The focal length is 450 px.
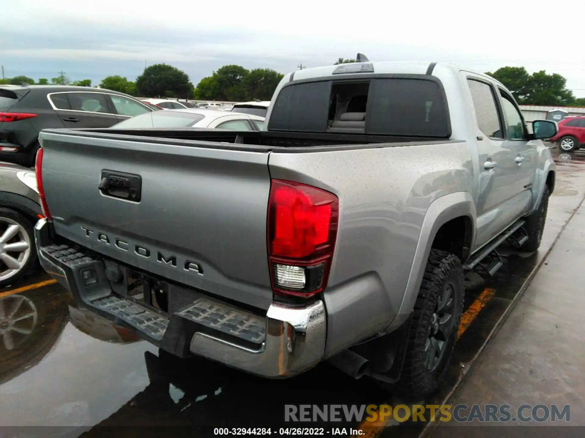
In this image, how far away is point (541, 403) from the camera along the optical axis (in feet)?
9.00

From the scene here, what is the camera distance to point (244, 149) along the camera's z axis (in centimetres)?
181

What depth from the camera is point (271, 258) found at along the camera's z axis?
5.84 ft

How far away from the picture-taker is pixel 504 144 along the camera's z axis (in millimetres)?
3600

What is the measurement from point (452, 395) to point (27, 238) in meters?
3.73

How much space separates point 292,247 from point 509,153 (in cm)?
277

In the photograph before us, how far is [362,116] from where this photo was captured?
11.8 feet

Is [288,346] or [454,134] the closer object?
[288,346]

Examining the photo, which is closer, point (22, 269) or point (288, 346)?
point (288, 346)

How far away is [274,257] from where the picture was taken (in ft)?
5.82

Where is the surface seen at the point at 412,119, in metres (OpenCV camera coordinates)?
(0.85, -0.72, 3.24)

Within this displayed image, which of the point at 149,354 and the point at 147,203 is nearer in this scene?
the point at 147,203

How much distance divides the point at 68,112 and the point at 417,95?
237 inches

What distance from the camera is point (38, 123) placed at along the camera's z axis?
261 inches

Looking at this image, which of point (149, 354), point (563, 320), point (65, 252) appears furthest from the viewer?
point (563, 320)

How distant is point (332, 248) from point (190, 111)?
17.0ft

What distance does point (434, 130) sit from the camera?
3.12m

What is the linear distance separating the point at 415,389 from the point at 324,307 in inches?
43.7

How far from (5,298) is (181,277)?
262cm

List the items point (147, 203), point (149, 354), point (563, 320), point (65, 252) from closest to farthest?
point (147, 203) → point (65, 252) → point (149, 354) → point (563, 320)

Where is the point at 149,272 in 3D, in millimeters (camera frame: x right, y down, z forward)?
(-736, 274, 2324)

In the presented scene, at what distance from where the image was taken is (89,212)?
2.46m

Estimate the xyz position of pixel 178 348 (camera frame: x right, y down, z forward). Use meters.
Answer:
(-0.51, 0.58, 2.02)
